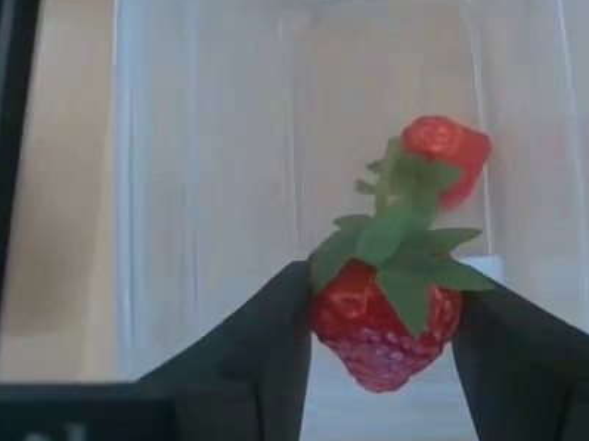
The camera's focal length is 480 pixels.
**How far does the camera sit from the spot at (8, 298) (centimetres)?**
23 centimetres from the camera.

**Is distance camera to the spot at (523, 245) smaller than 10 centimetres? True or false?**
False

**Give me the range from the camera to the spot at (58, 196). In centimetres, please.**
Looks like 23 centimetres.

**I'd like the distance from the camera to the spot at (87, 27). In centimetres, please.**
Its depth is about 23 centimetres.

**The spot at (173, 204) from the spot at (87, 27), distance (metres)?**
approx 0.10 metres

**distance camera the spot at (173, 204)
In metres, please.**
It's about 0.21 metres away.

